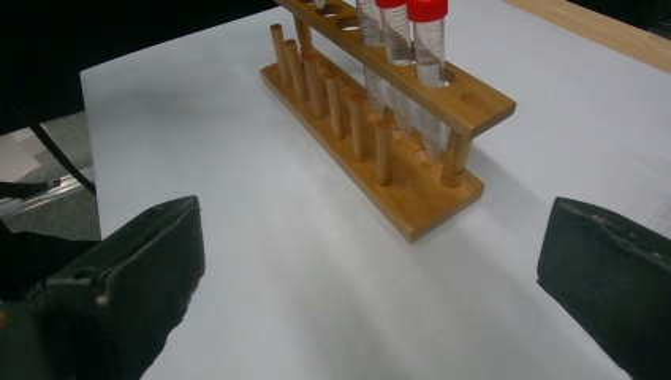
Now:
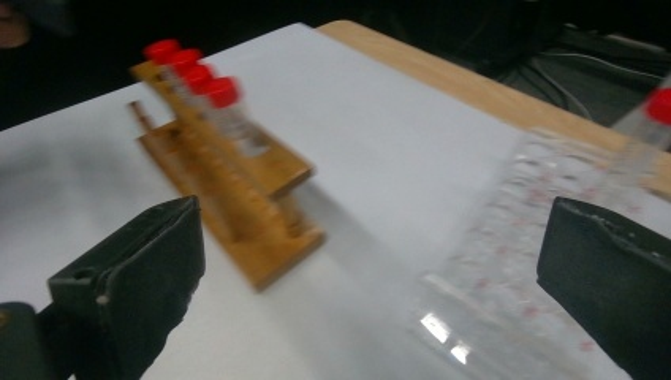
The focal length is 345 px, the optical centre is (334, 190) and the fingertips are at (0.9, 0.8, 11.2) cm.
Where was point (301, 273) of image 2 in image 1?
[456, 226]
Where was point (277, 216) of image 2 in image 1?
[427, 162]
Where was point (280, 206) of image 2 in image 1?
[455, 149]
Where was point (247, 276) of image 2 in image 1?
[404, 222]
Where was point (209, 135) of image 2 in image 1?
[375, 61]
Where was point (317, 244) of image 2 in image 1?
[475, 198]
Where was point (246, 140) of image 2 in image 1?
[436, 65]
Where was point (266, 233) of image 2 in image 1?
[418, 179]
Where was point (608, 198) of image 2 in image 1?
out of view
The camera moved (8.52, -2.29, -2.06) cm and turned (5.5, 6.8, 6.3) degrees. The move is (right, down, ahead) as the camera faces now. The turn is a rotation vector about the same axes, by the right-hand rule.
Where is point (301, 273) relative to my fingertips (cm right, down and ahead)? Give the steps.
In image 1: (456, 226)
Lens distortion: small
Without the rotation = (456, 226) rotated by (-5.5, -6.8, -6.3) degrees = (418, 247)
Shift in x = 418 - 301 = 117 px
Pixels from centre = 418 - 334 = 84 px
Depth = (focal length · move right - pixels from centre · move ahead) / shift = (345 · 8.52 - 84 · (-2.06)) / 117 = (2939.4 - (-173.04)) / 117 = 3112.44 / 117 = 26.6 cm
Right of the camera = (x - centre x) · depth / focal length = (301 - 334) · 26.6 / 345 = -2.5 cm
Down from the camera = (y - centre y) · depth / focal length = (273 - 190) · 26.6 / 345 = 6.4 cm
From the fingertips = (right, down, depth) - fingertips = (-2.5, 6.4, 26.6) - (0.9, 0.8, 11.2) = (-3.4, 5.6, 15.4) cm
Between the fingers? no
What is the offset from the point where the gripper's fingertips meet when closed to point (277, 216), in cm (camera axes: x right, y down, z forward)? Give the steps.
In image 1: (427, 162)
Lens distortion: small
Without the rotation = (427, 162) rotated by (-5.5, -6.8, -6.3) degrees = (382, 188)
Shift in x = 382 - 277 = 105 px
Pixels from centre = 382 - 334 = 48 px
Depth = (focal length · move right - pixels from centre · move ahead) / shift = (345 · 8.52 - 48 · (-2.06)) / 105 = (2939.4 - (-98.88)) / 105 = 3038.28 / 105 = 28.9 cm
Right of the camera = (x - centre x) · depth / focal length = (277 - 334) · 28.9 / 345 = -4.8 cm
Down from the camera = (y - centre y) · depth / focal length = (216 - 190) · 28.9 / 345 = 2.2 cm
From the fingertips = (right, down, depth) - fingertips = (-4.8, 2.2, 28.9) - (0.9, 0.8, 11.2) = (-5.7, 1.4, 17.7) cm
Between the fingers? no
